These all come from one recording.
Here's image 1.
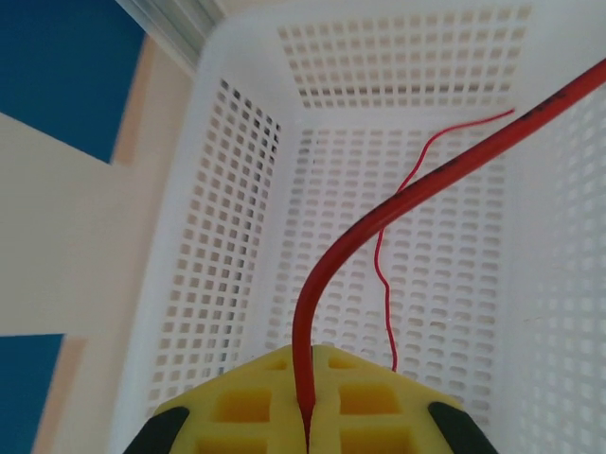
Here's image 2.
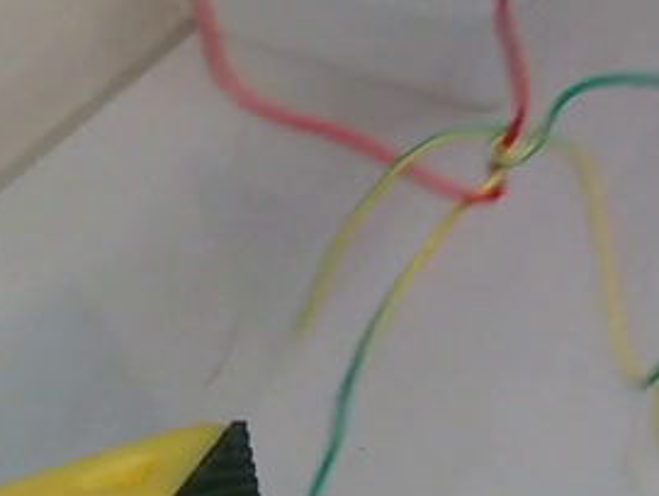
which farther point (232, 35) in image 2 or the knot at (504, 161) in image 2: point (232, 35) in image 2
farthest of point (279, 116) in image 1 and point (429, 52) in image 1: point (279, 116) in image 1
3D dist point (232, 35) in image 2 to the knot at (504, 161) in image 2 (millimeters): 261
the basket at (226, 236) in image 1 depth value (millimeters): 280
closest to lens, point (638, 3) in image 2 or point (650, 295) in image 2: point (650, 295) in image 2
